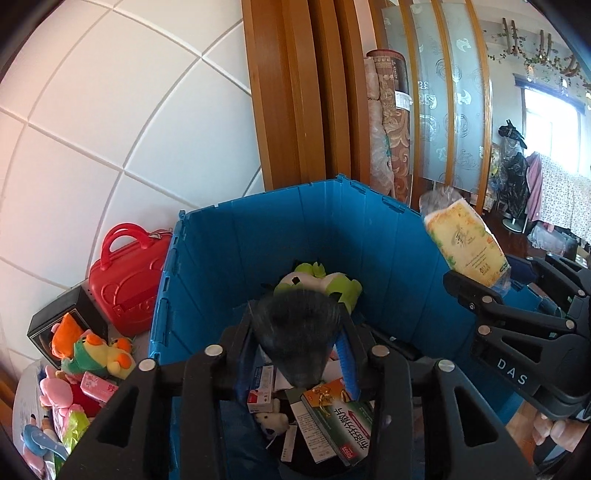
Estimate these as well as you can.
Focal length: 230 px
Looking at this photo, what's the depth of the point at 460,177 in millimeters? 912mm
What is the distance between the camera and the blue crate at pixel 332,229 in millimeters? 560mm
Tell me which of the red case at pixel 129,281 and the point at 470,187 is more distant from the lens. the point at 470,187
What's the front-to-back distance from the point at 203,84 to the point at 356,143, relative to the camera in millimeters? 267mm
